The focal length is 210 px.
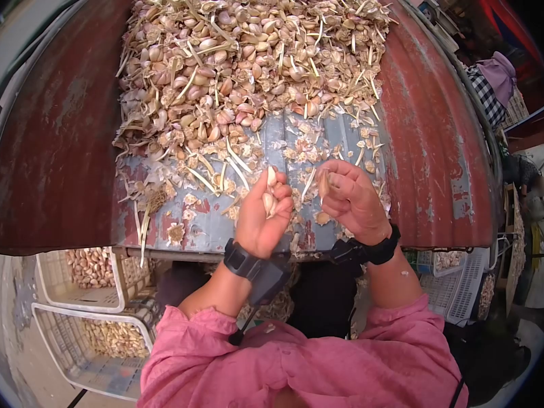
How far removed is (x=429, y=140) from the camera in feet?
1.014

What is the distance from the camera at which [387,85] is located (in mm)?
406

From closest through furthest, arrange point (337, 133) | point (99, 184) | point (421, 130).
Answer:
point (99, 184) < point (421, 130) < point (337, 133)

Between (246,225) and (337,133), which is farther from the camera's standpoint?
(337,133)

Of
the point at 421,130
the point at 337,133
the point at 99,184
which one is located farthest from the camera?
the point at 337,133

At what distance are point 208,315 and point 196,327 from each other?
28 mm

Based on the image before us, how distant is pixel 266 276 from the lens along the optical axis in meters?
0.250

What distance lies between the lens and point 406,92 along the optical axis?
0.349 meters

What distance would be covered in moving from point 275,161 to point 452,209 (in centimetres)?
34.4

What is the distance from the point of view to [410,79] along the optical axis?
0.326 metres

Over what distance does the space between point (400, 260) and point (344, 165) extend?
6.45 inches

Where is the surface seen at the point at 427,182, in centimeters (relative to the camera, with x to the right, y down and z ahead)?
(30.1, -4.1, 32.0)

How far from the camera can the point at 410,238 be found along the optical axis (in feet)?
1.156

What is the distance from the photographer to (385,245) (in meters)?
0.256

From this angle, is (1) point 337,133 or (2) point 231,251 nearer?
(2) point 231,251

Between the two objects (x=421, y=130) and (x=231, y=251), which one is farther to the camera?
(x=421, y=130)

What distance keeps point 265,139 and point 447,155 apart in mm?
352

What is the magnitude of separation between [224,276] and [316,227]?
195 millimetres

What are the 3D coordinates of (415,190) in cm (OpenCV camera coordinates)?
(29.3, -2.6, 35.4)

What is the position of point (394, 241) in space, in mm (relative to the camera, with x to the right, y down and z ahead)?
(174, 52, 255)

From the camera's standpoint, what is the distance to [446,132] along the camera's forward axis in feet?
0.851

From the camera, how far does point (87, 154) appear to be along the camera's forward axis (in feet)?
0.730

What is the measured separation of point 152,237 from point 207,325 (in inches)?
7.13
